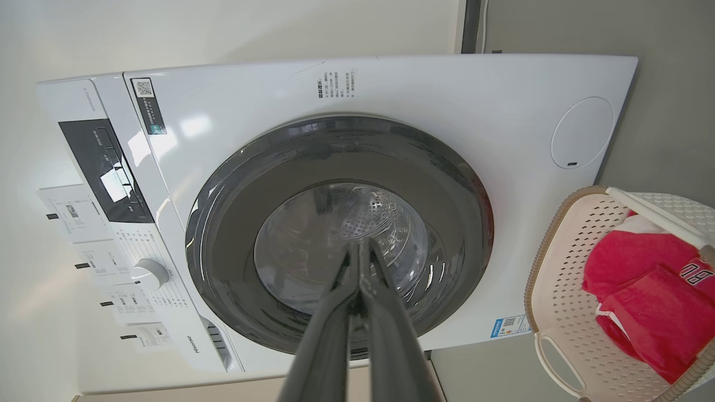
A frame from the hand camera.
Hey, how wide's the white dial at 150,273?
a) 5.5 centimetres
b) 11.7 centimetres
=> a) 5.5 centimetres
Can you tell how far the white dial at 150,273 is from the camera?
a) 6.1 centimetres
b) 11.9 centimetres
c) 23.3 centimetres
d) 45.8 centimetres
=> d) 45.8 centimetres
